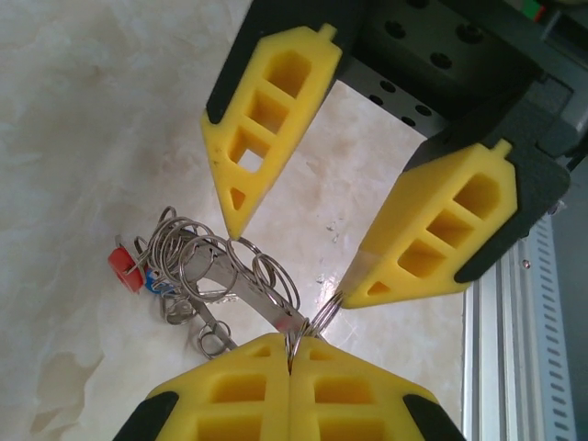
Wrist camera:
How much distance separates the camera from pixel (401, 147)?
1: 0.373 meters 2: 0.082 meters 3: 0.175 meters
1
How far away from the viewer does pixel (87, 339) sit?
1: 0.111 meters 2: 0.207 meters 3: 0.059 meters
2
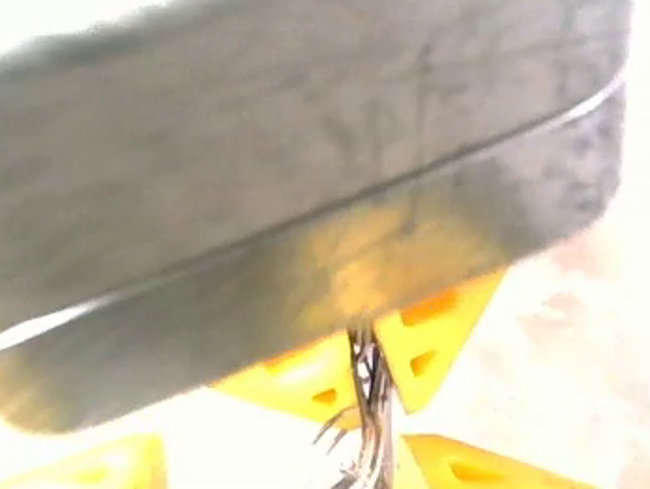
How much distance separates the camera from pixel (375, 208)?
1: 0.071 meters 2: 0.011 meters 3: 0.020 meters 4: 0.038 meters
4
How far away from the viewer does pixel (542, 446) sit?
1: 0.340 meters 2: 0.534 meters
1
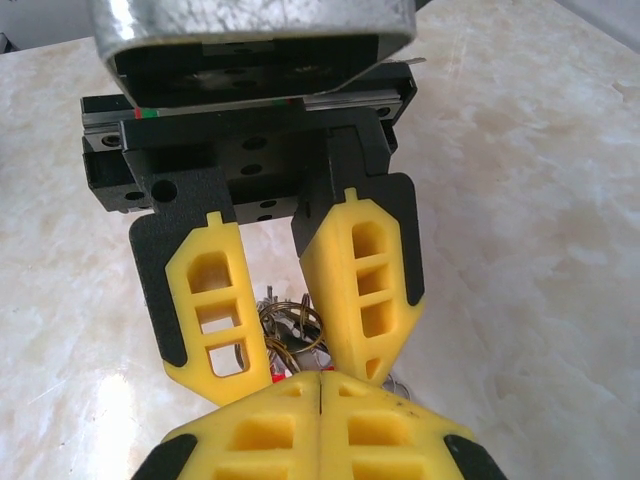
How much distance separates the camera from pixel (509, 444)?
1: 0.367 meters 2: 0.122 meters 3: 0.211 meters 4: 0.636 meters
3
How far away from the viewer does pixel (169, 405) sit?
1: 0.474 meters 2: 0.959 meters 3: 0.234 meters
3
